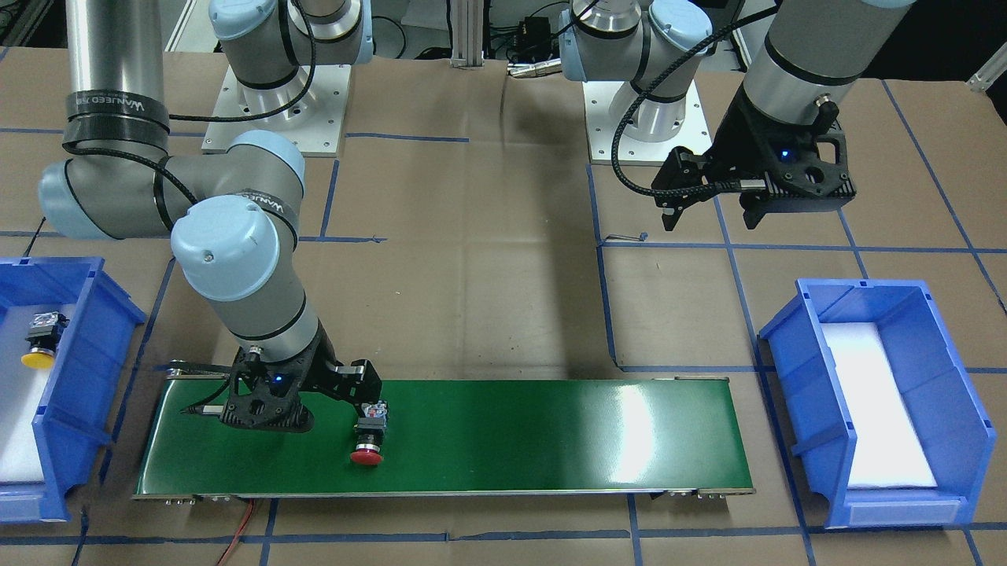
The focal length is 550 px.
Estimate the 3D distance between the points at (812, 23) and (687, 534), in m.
0.641
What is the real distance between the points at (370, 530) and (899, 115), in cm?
134.8
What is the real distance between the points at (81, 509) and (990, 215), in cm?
160.2
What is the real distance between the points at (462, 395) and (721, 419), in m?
0.363
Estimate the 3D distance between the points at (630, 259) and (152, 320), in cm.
79.7
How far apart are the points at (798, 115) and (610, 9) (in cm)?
55.3
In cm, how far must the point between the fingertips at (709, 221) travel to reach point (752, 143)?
14.7
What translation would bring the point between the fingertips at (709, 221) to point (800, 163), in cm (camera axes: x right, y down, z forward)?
0.7, -2.4, -17.0
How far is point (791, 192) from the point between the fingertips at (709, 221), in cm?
17.6
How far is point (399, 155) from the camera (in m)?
1.064
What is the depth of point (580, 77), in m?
0.971
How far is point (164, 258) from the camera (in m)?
0.928
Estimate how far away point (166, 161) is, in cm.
50.6
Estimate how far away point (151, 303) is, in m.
0.888
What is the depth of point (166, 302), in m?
0.884
